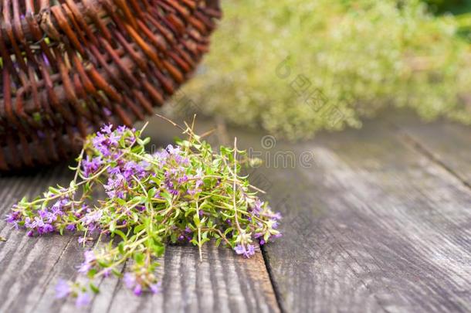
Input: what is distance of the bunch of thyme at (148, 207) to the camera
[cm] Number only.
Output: 55.6
